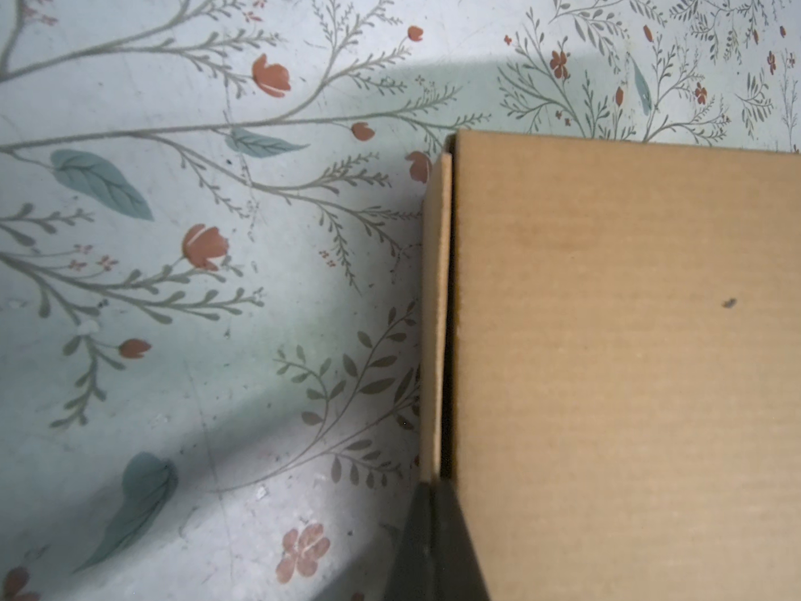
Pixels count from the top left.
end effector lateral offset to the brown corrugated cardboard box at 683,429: right by 65 millimetres
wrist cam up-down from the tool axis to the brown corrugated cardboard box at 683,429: up by 13 millimetres
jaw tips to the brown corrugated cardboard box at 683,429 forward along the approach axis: 9 millimetres
